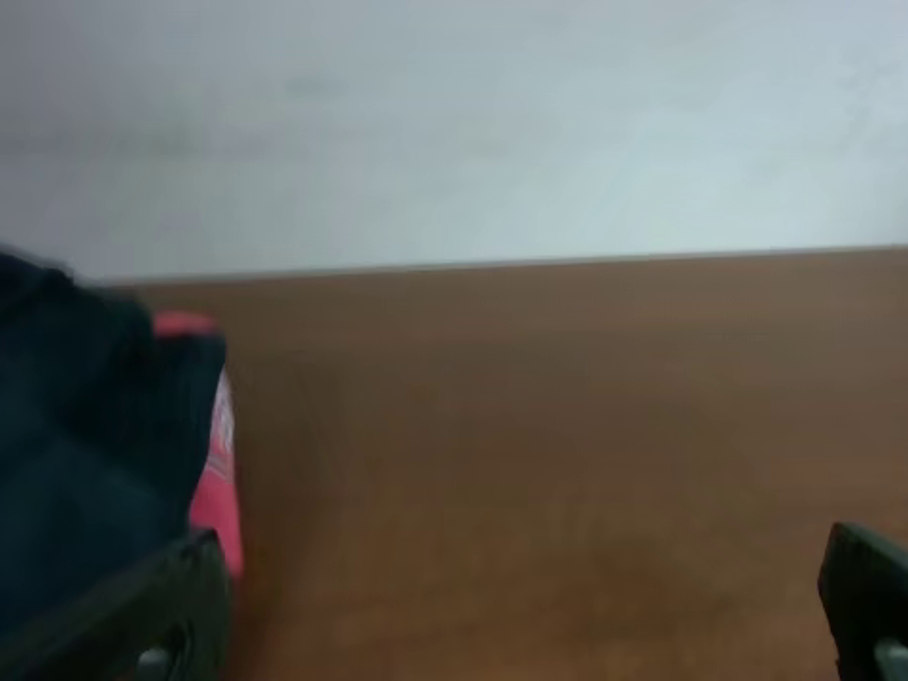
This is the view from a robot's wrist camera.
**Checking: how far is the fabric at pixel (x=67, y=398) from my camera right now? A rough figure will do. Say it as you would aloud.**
Twenty-four centimetres

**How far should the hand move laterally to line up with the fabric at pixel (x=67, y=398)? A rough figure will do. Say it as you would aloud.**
Left: eighteen centimetres

